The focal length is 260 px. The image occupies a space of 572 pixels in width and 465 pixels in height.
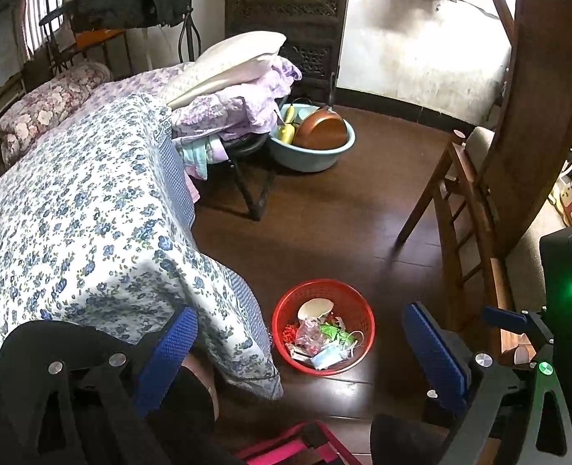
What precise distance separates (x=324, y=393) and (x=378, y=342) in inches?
8.16

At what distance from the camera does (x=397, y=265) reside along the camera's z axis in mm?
782

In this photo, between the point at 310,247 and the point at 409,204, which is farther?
the point at 409,204

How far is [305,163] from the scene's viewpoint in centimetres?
95.9

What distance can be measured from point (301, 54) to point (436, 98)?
876 mm

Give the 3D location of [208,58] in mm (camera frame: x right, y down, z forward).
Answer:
(-222, -482, 567)

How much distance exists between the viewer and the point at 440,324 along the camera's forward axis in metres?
0.651

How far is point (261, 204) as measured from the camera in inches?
35.52

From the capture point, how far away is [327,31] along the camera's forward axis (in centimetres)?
91.3

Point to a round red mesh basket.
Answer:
[284, 313]

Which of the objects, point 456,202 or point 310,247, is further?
point 310,247

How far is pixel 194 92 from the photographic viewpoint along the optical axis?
573mm

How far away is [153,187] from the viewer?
0.261 meters

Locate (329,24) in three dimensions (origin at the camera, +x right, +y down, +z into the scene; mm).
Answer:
(185, -969, 885)

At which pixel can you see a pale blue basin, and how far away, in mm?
(311, 155), 895 mm

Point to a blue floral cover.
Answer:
[72, 226]

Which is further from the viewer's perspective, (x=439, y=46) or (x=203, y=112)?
(x=439, y=46)

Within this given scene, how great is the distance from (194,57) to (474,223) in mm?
1601

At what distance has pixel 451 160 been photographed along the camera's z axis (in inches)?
19.80

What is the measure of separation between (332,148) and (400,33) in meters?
0.885

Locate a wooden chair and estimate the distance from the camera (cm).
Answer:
(462, 217), 48.8 cm
